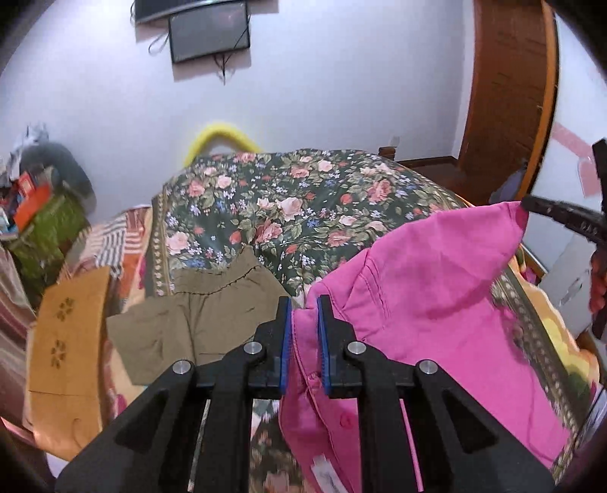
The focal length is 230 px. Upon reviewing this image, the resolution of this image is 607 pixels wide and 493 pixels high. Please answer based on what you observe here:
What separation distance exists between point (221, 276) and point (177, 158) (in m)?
1.09

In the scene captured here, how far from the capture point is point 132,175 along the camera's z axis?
1.06 meters

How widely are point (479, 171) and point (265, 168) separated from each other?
212.4 centimetres

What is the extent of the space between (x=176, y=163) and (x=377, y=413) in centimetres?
144.3

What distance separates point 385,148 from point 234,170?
0.64 meters

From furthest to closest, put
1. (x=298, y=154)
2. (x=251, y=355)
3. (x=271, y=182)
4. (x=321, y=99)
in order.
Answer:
(x=321, y=99) > (x=298, y=154) > (x=271, y=182) > (x=251, y=355)

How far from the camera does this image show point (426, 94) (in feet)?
4.60

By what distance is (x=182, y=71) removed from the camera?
83.2 centimetres

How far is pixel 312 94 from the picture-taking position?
1.19 metres

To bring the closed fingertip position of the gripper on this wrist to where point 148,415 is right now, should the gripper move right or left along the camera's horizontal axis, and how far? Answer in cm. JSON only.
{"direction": "left", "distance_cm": 4.4}

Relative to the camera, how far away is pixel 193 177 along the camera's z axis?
52.8cm

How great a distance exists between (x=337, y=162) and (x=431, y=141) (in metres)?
1.75

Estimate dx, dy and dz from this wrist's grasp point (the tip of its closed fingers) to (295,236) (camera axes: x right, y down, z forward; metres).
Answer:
(-0.018, -0.050, 0.331)

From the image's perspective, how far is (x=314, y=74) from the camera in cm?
109.9

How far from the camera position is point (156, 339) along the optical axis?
308 mm

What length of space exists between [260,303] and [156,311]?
0.20m

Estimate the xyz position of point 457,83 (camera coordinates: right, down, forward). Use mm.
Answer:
(1388, -1464, 1386)

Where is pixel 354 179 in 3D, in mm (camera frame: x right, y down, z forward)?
(119, -153, 526)

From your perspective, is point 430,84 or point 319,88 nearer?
point 319,88

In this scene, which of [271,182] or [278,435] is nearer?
[278,435]

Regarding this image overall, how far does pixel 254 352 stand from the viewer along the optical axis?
7.2cm

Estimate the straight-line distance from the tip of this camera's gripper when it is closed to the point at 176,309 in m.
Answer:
0.32

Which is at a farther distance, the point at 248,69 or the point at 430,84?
the point at 430,84

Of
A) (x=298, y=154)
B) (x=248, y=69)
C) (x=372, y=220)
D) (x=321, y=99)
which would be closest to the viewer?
(x=372, y=220)

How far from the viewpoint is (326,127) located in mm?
1374

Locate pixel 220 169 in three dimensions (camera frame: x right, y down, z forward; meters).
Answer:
(-0.212, -0.189, 0.544)

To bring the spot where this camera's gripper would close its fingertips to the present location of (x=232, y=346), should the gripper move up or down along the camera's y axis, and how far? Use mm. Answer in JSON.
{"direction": "down", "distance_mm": 119}
